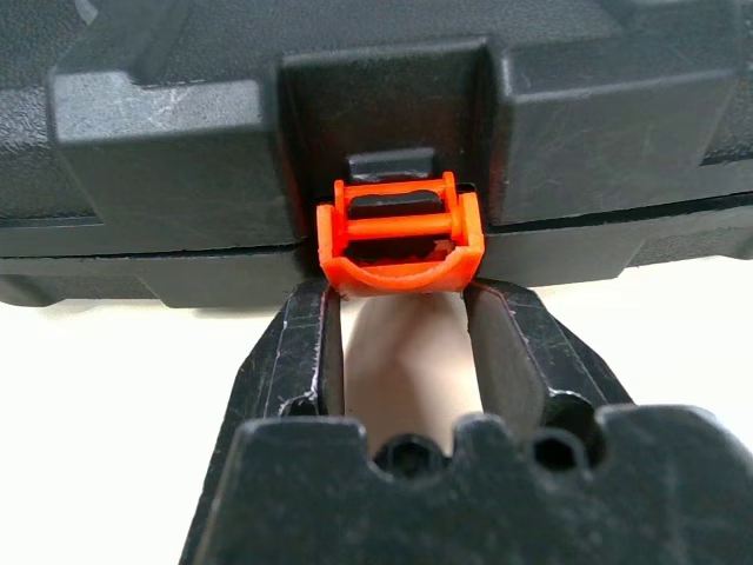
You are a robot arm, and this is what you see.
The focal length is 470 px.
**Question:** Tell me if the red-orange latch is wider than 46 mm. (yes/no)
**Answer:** no

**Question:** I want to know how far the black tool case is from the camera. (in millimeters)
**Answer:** about 65 mm

